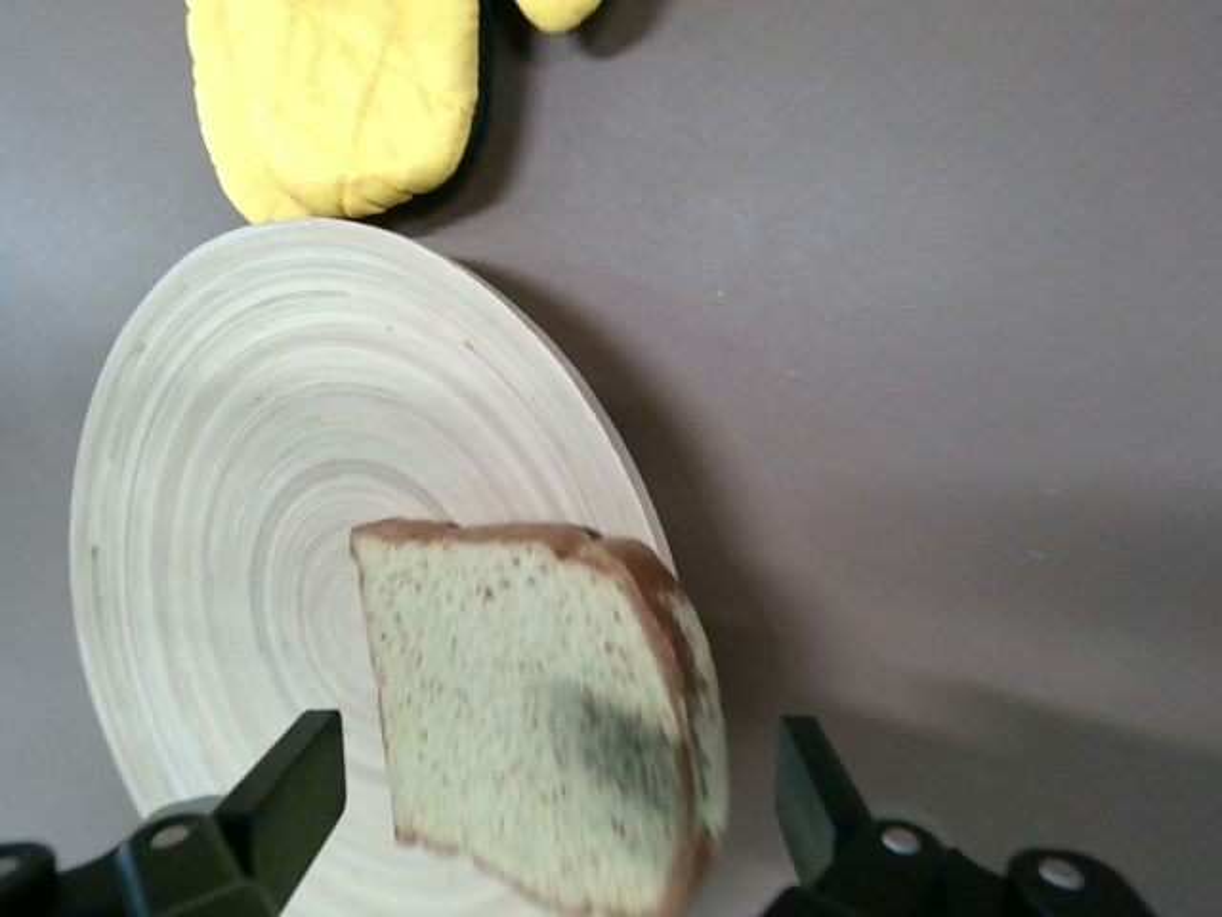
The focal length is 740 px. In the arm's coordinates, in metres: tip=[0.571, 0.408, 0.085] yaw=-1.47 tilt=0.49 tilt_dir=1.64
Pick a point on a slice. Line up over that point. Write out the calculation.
Slice: at (545, 709)
Where the gripper would land: (615, 692)
Gap right in the image ≈ -0.025 m
Gap up in the image ≈ -0.012 m
Image right, in the arm's axes = (cos(yaw), sin(yaw)) = (cos(-1.47), sin(-1.47)) = (0.101, -0.995)
Image up, in the arm's axes = (-sin(yaw), cos(yaw)) = (0.995, 0.101)
Move = gap right × image right + gap up × image up = -0.025 × (0.101, -0.995) + (-0.012) × (0.995, 0.101) = (-0.014, 0.024) m
New position = tip + move = (0.571, 0.408) + (-0.014, 0.024) = (0.557, 0.432) m
Length of the move = √((-0.014)² + 0.024²) = 0.028 m
Lined up already (within 0.02 m)? 0.028 ≥ 0.02, so no
